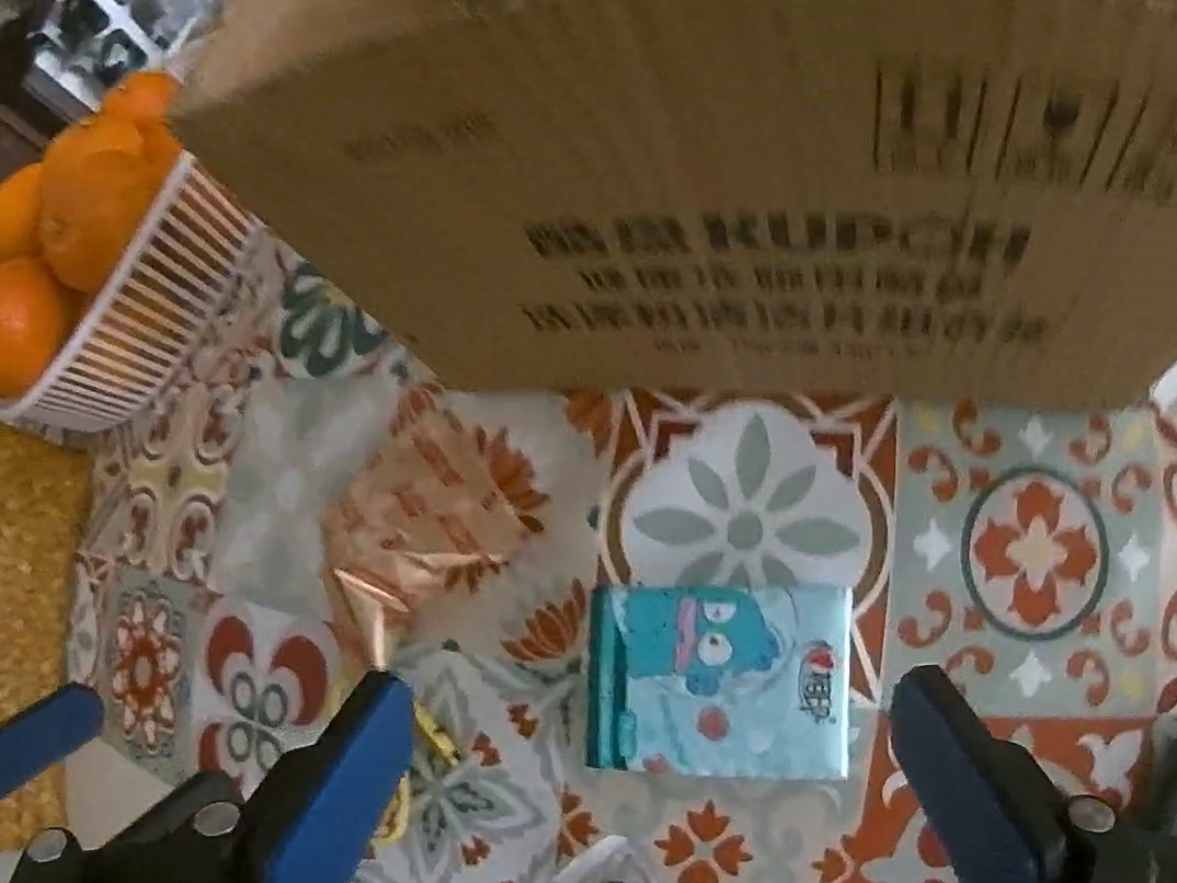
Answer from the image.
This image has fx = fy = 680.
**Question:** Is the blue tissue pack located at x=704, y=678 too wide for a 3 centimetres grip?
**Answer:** Yep.

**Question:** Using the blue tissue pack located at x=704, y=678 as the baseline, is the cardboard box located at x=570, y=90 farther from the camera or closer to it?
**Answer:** closer

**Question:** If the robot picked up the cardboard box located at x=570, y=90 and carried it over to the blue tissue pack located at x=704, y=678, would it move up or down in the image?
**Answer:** down

